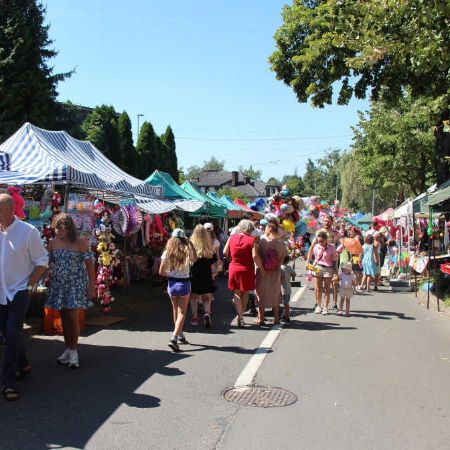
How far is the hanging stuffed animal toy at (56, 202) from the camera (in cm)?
860.9
